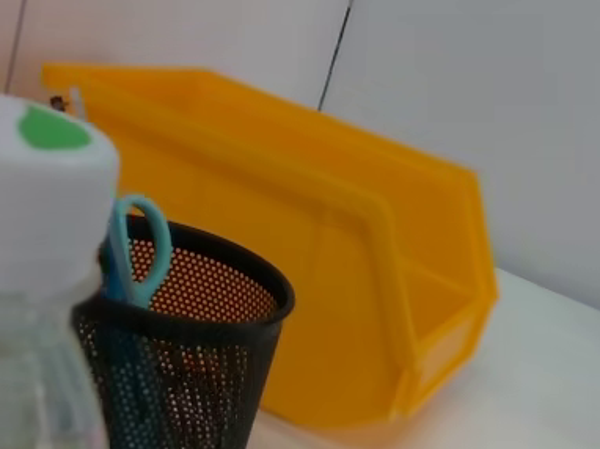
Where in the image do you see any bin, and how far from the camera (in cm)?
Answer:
(x=307, y=250), 41.3 centimeters
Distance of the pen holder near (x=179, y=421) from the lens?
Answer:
It's roughly 29.0 centimeters from the lens.
